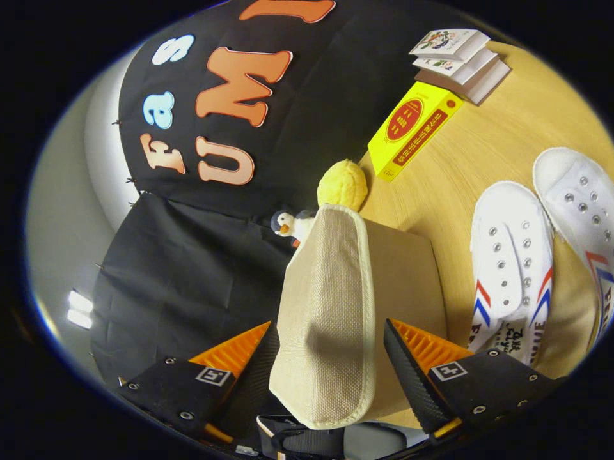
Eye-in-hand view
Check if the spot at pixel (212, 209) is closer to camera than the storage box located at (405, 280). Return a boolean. False
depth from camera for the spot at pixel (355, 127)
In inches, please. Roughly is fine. I'd say 26 in.
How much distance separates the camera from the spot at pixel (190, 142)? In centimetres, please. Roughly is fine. Somewhere near 82 cm.
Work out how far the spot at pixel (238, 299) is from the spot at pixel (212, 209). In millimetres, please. About 677 mm apart.
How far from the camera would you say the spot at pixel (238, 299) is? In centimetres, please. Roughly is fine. It's about 107 cm away.
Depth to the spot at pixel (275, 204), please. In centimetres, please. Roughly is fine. About 114 cm from the camera.
